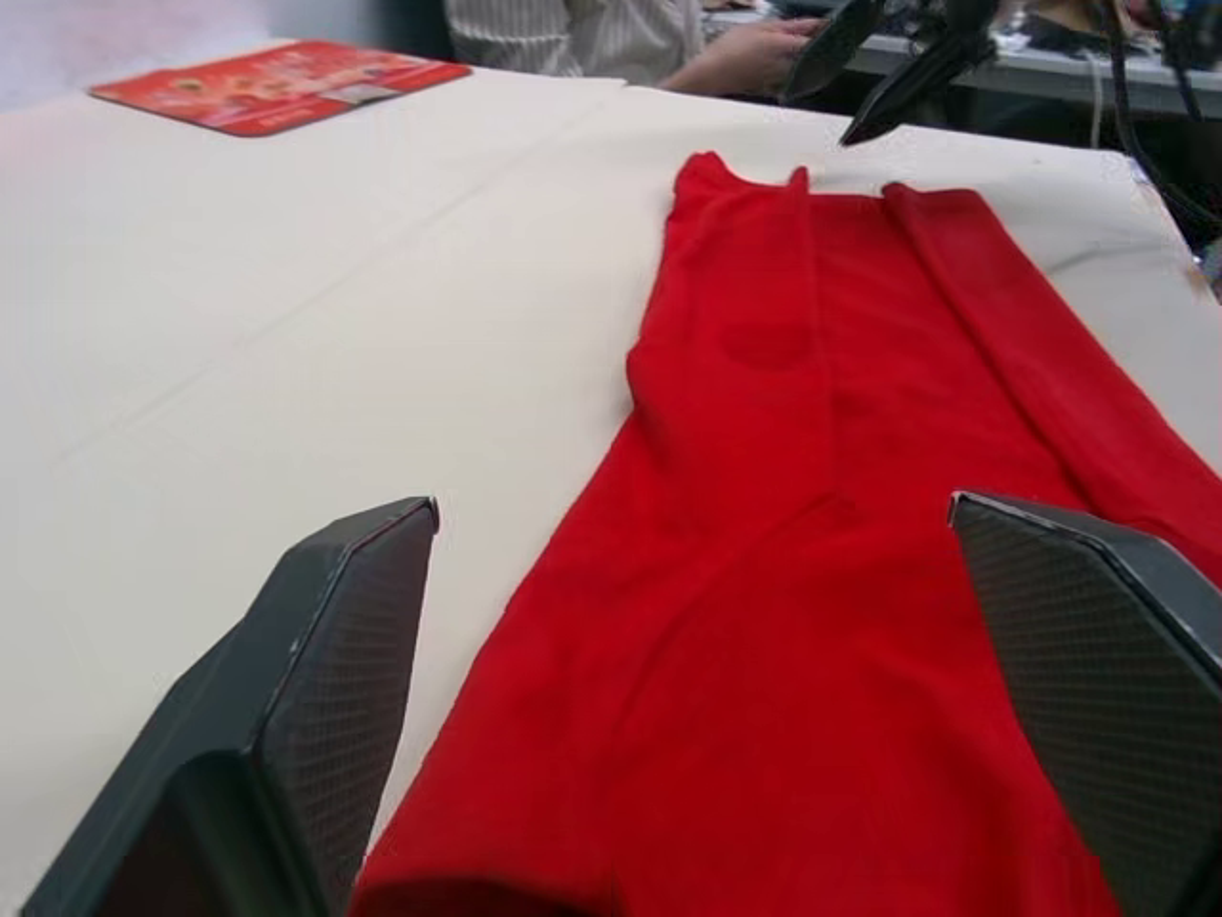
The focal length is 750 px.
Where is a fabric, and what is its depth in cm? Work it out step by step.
Position in the image: (631, 39)
Opposite edges: (455, 42), (701, 42)
Size in the image = 701 − 455 = 246 px
Real size ≈ 30.3 cm
Depth = focal length × real size / size in the image = 750 × 30.3 / 246 = 92.4 cm
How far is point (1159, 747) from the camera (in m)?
0.063
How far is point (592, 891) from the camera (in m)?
0.145
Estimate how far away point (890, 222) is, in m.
0.422
